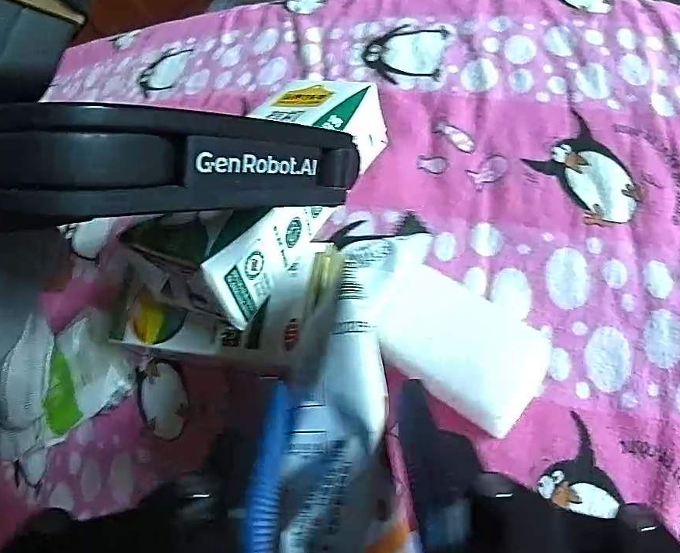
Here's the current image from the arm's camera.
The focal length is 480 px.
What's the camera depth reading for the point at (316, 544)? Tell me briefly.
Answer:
9.8 cm from the camera.
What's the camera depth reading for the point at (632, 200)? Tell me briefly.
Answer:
17.5 cm from the camera.
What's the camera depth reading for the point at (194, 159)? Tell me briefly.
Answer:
8.5 cm from the camera.
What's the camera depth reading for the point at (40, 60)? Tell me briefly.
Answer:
6.7 cm from the camera.
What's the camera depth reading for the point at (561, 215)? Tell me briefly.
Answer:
18.4 cm from the camera.
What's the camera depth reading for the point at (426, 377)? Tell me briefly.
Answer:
14.3 cm from the camera.
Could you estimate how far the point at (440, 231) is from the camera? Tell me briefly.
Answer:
About 20.1 cm from the camera.
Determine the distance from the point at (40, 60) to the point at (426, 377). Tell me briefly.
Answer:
Looks like 13.0 cm.
